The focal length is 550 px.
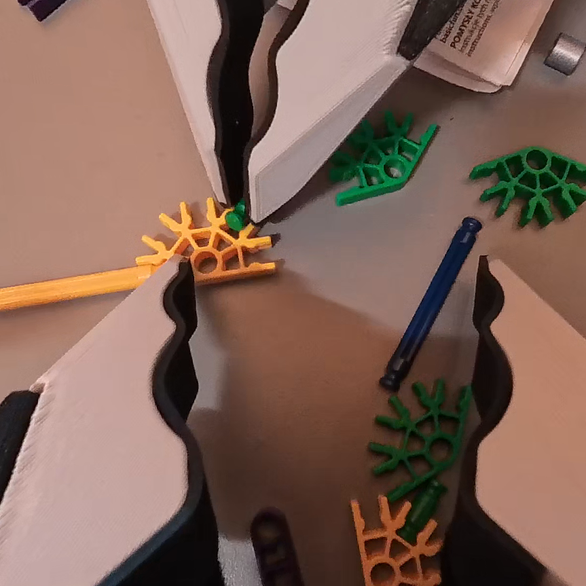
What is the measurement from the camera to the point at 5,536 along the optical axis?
70mm

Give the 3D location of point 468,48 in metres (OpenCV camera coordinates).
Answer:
(0.053, -0.072, 0.162)

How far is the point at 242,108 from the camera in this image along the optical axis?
13.7 cm

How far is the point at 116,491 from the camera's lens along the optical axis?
0.074 metres

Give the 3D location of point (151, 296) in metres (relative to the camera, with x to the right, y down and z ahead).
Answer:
(-0.028, 0.001, 0.117)

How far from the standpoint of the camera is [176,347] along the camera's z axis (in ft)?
0.333

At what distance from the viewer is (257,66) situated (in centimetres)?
17.7

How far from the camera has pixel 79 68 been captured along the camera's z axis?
177 mm

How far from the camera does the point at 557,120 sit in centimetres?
16.7

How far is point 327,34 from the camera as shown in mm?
105

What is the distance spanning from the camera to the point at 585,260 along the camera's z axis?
0.157 m
